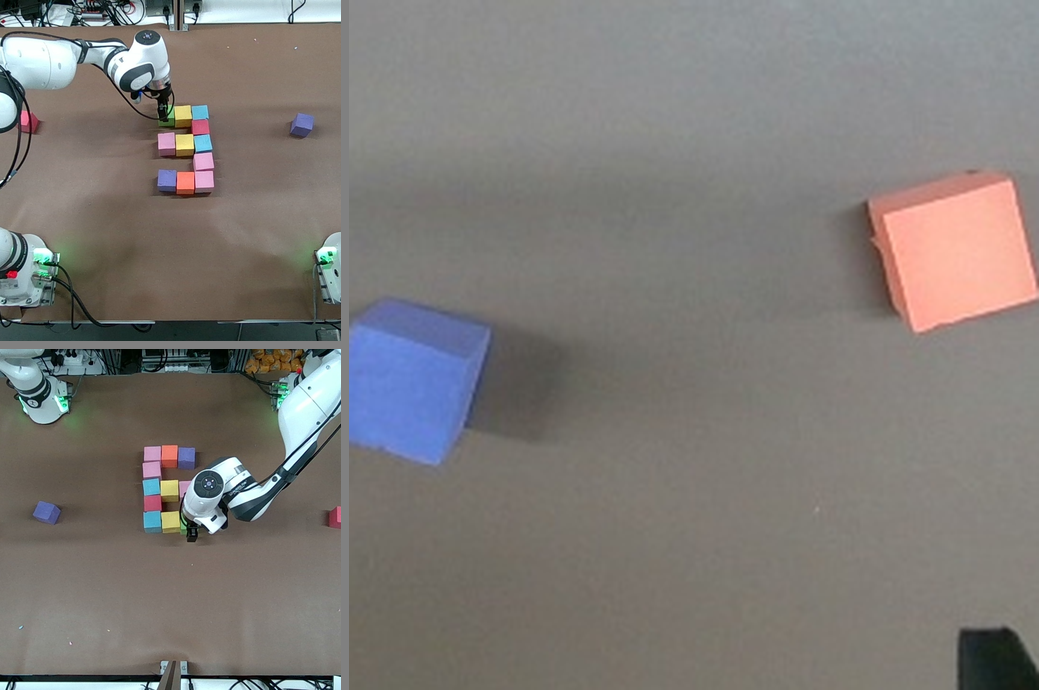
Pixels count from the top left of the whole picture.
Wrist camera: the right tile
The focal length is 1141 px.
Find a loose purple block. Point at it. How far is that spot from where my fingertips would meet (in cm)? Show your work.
Where the fingertips would meet: at (627, 647), depth ≈ 16.4 cm
Loose purple block: at (406, 379), depth ≈ 54.8 cm
Forward = object depth - fingertip depth = 54.8 - 16.4 = 38.4 cm
Right of the fingertips ≈ -13.2 cm
Down from the fingertips ≈ 1.1 cm
Distance = √(forward² + right² + down²) = √(38.4² + (-13.2)² + 1.1²) = 40.6 cm
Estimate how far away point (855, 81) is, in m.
0.575
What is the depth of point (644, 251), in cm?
59.3
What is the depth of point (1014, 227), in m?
0.526
